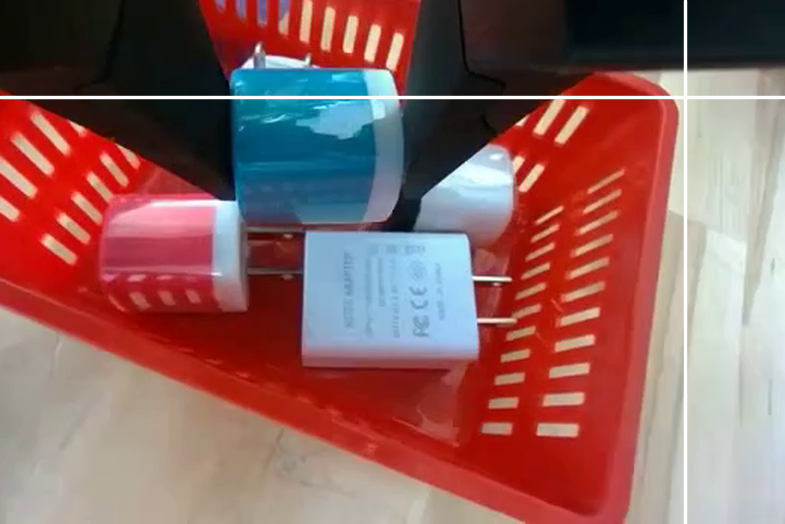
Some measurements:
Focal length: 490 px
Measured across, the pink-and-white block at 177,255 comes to 3.6 cm.
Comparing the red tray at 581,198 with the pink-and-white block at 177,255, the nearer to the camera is the pink-and-white block.
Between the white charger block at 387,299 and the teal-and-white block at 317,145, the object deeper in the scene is the white charger block.
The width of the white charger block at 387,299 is 4.8 cm.
